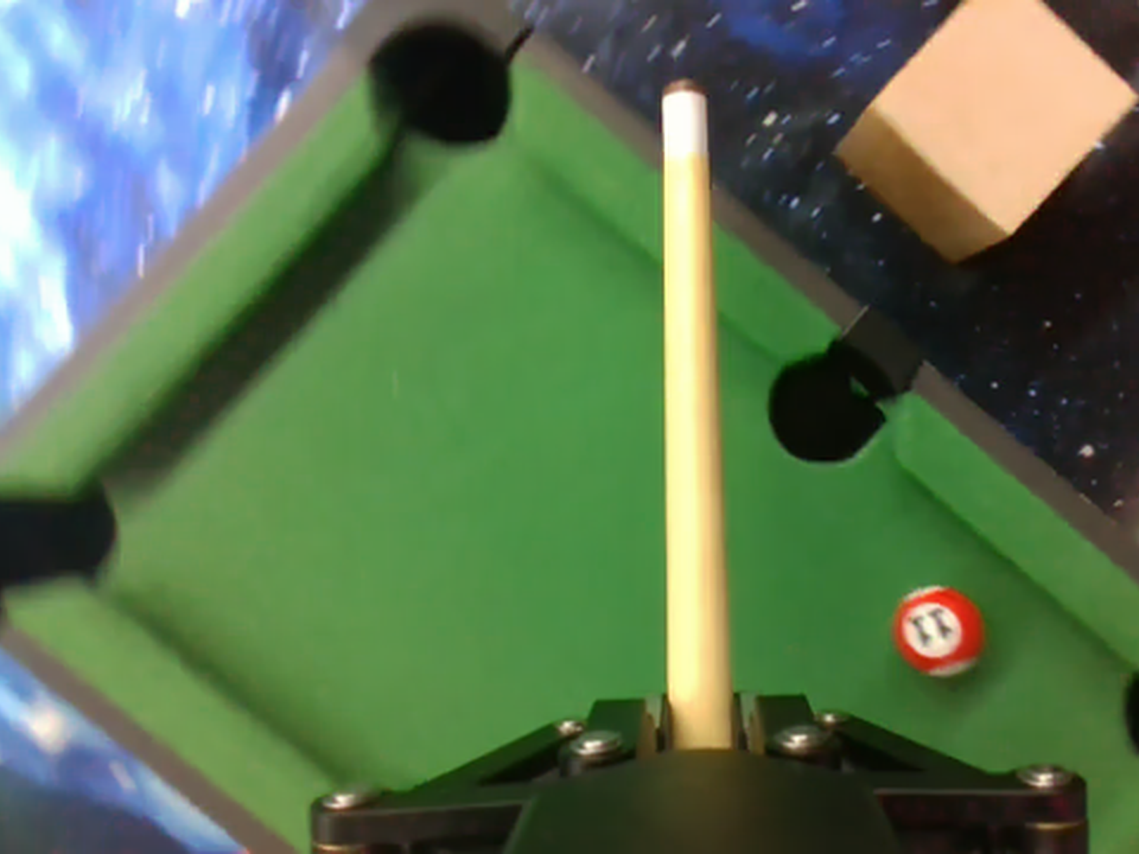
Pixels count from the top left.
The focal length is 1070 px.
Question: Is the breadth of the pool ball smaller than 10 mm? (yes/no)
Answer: No.

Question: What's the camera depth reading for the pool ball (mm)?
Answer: Approximately 299 mm.

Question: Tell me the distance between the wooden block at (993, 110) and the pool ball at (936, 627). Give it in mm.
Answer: Approximately 152 mm.

